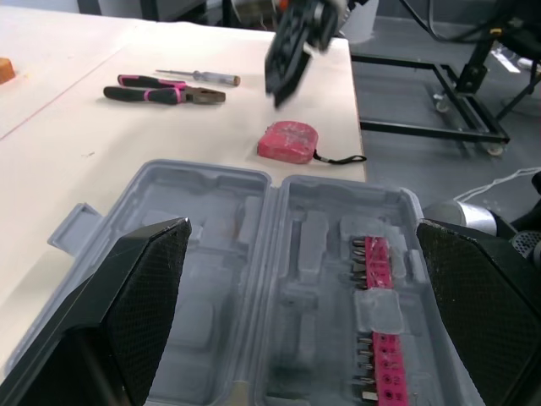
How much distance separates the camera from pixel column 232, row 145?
14.5in
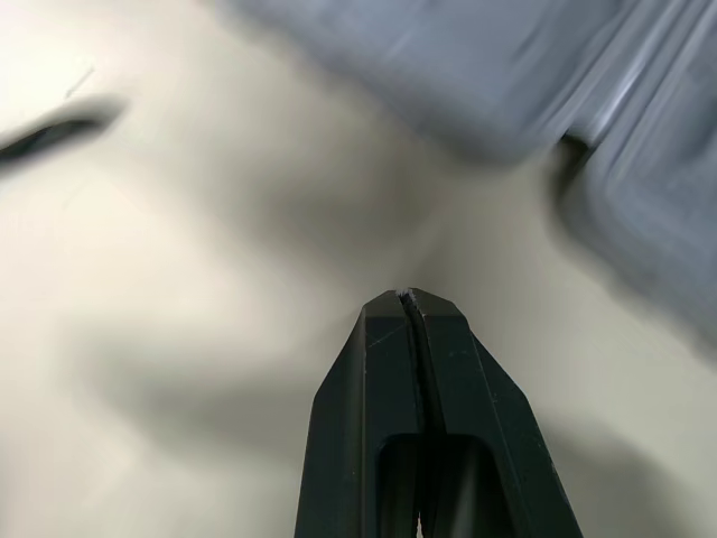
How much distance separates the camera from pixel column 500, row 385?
2.6in
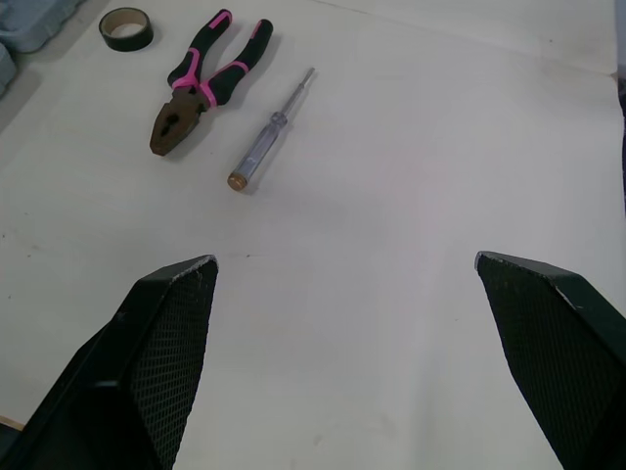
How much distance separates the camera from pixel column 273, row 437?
7.6in
